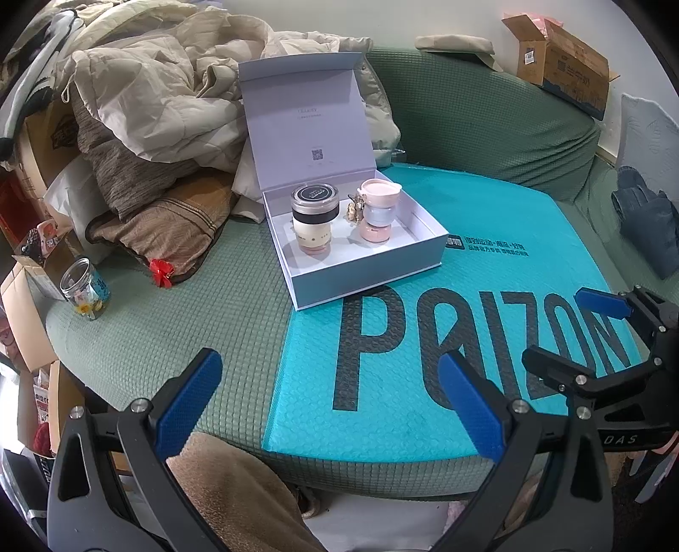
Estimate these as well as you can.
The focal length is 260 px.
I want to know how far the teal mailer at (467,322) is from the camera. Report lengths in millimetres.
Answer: around 301 millimetres
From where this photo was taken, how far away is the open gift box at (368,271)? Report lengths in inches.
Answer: around 12.5 inches
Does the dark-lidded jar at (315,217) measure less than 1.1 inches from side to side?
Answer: no
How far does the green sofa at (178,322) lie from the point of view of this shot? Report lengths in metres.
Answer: around 0.309 metres
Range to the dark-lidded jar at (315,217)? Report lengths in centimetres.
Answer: around 32.9 centimetres
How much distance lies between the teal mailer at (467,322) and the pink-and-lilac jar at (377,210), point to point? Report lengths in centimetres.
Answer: around 19.9 centimetres
